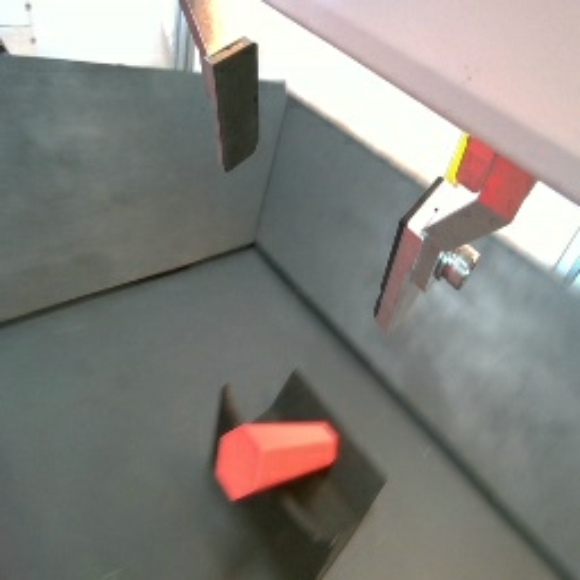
Which is farther away in this picture, the spot at pixel (429, 508) or the spot at pixel (220, 66)?
=> The spot at pixel (429, 508) is the more distant one.
What's the straight distance from the spot at pixel (297, 490) over to the spot at pixel (48, 510)?
=> roughly 0.199 metres
quick check: the spot at pixel (297, 490) or the spot at pixel (334, 100) closer to cam?
=> Closer: the spot at pixel (297, 490)
Compute the depth of the spot at pixel (48, 510) in camera coordinates.
=> Depth: 0.265 metres.
what depth is the spot at pixel (270, 89) at
=> I'd estimate 0.612 metres.
How far is the spot at pixel (275, 60) from me, looking through this camera?
=> I'd say 0.754 metres.
How far off is the spot at pixel (275, 60) from the spot at pixel (220, 66)?
=> It's about 0.684 metres.
